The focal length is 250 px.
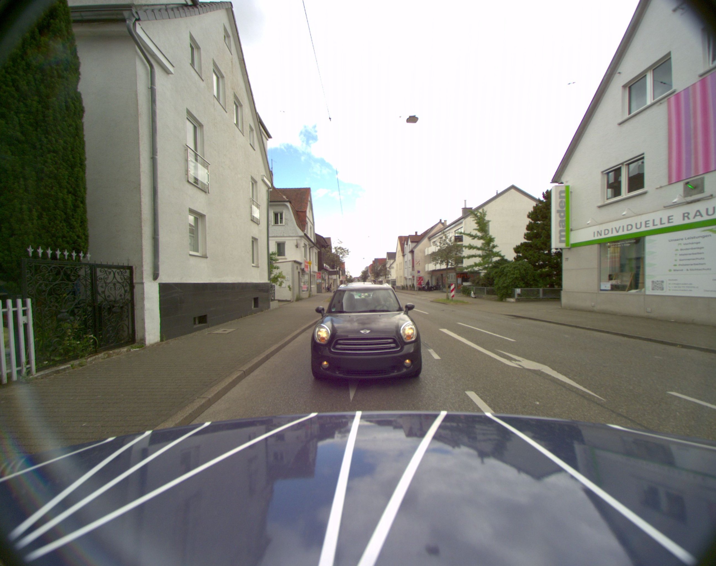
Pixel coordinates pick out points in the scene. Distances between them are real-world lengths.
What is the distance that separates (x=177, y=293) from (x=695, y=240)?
51.6 ft

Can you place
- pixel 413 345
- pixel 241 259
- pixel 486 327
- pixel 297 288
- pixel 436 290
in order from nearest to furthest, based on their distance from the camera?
pixel 413 345
pixel 486 327
pixel 241 259
pixel 297 288
pixel 436 290

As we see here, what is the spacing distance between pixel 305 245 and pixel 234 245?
50.7 feet

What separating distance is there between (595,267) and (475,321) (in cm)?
615

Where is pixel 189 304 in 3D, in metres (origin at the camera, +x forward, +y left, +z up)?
(7.36, 4.98, -0.53)

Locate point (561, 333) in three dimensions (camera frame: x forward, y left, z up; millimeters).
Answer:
(8290, -6672, -1555)

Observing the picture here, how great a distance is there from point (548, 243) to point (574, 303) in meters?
6.48

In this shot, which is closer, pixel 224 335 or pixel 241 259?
pixel 224 335

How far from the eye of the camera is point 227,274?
9.65m

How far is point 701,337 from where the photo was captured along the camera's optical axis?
22.6 feet

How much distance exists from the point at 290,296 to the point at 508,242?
26.1 m

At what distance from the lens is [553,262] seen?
16.8 meters

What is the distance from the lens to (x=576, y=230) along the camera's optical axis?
12279 millimetres

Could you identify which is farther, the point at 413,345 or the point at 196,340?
the point at 196,340

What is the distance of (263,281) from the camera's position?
13559 mm

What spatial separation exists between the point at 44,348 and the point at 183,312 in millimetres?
2983

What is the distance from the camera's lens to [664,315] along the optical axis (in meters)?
8.74

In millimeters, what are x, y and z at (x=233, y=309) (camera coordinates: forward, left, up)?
(9990, 5013, -945)

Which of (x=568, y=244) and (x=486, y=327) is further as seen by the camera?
(x=568, y=244)

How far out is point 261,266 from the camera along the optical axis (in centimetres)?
1326

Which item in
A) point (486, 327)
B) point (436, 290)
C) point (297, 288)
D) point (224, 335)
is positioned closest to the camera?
point (224, 335)

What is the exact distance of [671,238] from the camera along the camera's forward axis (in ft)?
28.0

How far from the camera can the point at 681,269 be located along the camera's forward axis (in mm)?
8320
